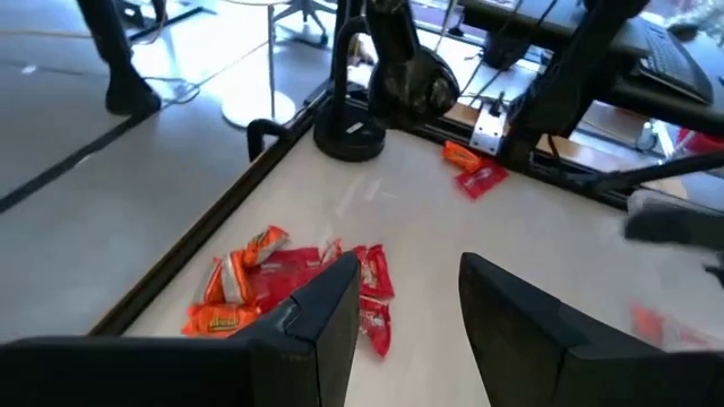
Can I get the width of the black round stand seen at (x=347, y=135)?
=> 4.7 inches.
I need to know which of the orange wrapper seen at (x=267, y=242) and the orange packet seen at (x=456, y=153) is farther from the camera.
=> The orange packet.
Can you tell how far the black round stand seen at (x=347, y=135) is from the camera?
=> 24.7 inches.
